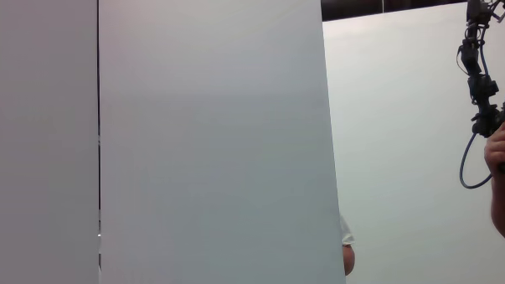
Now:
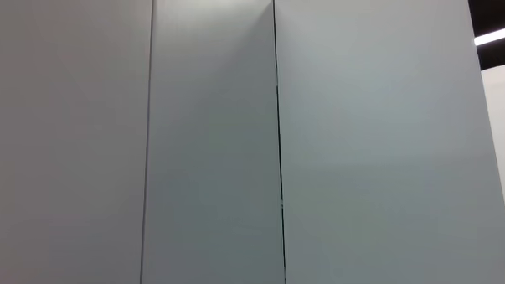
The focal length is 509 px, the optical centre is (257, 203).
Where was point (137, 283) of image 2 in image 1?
out of view
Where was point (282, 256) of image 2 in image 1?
[96, 197]
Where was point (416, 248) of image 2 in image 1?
[247, 192]
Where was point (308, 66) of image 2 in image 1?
out of view
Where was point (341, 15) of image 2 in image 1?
out of view
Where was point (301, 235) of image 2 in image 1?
[120, 174]
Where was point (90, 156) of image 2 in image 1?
out of view
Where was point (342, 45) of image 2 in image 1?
out of view
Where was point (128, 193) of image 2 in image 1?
out of view
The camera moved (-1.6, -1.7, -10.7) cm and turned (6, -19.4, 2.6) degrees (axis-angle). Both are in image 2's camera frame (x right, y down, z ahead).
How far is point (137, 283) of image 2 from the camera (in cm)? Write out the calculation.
Same point in image 1: out of view, so can't triangulate
Estimated depth ≈ 62.9 cm
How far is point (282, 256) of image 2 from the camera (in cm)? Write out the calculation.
Same point in image 1: (96, 197)
Lens distortion: small
Without the rotation = (96, 197) rotated by (-6, 19.4, -2.6) degrees = (274, 253)
Shift in x = 274 − 282 = -8 px, too small to triangulate
Estimated depth ≈ 98.5 cm
